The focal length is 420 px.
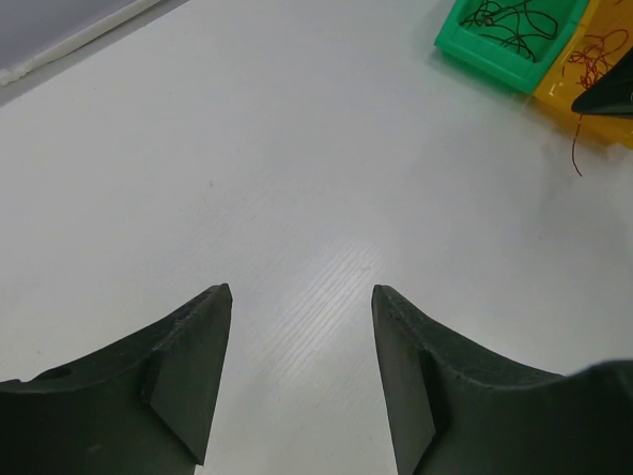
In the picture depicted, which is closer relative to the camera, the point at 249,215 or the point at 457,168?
the point at 249,215

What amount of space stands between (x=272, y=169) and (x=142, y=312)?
0.168 meters

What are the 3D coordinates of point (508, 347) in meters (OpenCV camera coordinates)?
(0.159, 0.091, 0.343)

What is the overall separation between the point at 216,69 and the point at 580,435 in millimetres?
465

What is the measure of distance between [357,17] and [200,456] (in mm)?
522

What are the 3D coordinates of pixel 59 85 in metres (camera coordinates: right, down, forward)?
(-0.248, -0.147, 0.403)

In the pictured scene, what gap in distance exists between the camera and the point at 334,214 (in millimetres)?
378

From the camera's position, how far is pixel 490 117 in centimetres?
46.4

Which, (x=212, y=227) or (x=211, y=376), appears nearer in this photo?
(x=211, y=376)

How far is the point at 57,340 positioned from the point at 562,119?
0.546 m

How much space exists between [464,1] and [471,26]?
2.97 inches

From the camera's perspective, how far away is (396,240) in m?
0.375

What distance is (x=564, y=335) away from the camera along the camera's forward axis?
355 millimetres

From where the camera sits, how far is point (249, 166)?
0.389m

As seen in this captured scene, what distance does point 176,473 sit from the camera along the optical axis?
0.093 metres

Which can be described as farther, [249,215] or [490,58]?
[490,58]

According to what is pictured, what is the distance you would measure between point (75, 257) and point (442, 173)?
33.7cm

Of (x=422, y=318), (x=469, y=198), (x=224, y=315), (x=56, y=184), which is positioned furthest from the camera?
(x=469, y=198)

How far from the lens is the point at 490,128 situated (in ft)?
1.496

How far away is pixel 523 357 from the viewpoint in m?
0.341

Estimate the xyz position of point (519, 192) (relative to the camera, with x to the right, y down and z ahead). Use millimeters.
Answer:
(205, -46, 421)

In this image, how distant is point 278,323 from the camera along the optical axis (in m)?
0.325

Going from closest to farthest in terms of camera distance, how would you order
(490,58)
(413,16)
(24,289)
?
(24,289), (490,58), (413,16)
